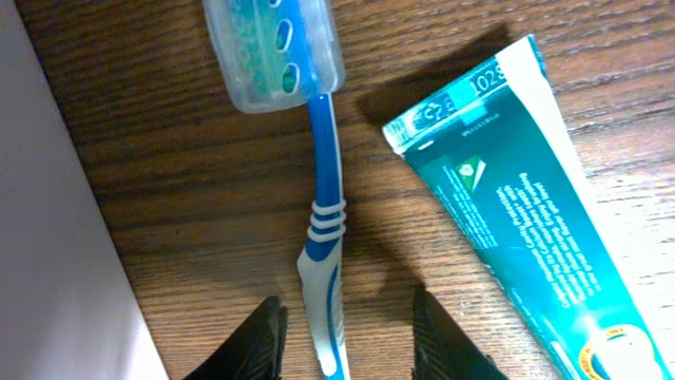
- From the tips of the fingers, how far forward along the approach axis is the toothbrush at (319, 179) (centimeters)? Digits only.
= 0.7
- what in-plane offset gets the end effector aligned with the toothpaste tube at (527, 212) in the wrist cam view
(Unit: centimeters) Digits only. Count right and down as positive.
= (+4.0, -3.8)
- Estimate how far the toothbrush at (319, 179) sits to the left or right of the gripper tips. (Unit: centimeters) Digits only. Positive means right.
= -0.4
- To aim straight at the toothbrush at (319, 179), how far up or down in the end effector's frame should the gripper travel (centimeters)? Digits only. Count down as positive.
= -3.7
